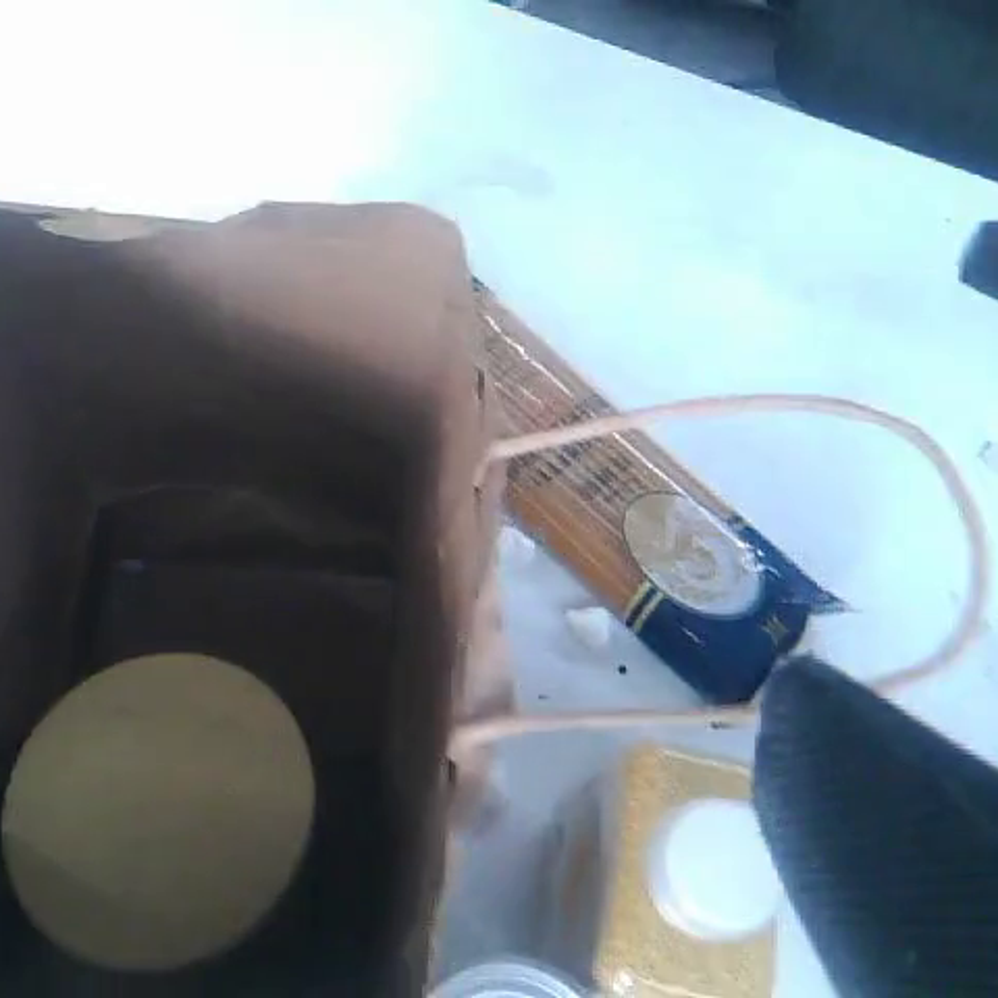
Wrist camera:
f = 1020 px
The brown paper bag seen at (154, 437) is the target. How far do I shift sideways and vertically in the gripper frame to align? 8.0 centimetres left, 6.5 centimetres down
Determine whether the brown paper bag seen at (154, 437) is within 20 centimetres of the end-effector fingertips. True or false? false
